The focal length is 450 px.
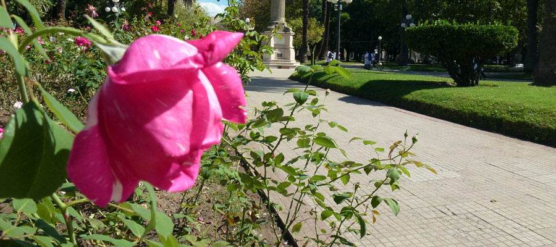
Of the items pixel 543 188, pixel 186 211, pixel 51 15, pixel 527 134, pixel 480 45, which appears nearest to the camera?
pixel 186 211

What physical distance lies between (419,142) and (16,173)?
7687 mm

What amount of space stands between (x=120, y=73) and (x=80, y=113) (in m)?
6.15

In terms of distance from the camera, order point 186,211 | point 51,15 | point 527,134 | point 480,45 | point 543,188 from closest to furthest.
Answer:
point 186,211
point 543,188
point 527,134
point 480,45
point 51,15

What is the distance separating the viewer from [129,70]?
0.37m

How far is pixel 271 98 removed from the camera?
12.1 m

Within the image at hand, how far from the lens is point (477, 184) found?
5422 millimetres

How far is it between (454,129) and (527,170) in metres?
2.79

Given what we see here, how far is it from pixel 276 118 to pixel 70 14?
37.9 metres

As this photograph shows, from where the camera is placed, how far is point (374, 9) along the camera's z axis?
147ft

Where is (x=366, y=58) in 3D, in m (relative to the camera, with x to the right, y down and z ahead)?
(5.80, -4.22, 29.25)

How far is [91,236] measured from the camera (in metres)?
1.16

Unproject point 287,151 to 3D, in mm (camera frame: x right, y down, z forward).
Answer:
(149, 437, 6961)

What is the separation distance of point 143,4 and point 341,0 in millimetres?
14646

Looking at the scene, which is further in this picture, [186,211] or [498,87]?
[498,87]

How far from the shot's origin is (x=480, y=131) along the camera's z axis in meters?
8.61

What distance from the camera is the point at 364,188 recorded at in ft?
17.2

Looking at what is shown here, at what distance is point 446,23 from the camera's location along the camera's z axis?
13.9m

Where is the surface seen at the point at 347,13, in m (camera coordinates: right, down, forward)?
(7.84, -12.36, 50.44)

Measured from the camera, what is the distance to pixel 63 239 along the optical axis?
0.81 m

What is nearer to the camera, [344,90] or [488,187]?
[488,187]

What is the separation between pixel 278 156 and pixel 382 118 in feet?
27.0

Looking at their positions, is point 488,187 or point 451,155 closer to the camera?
point 488,187
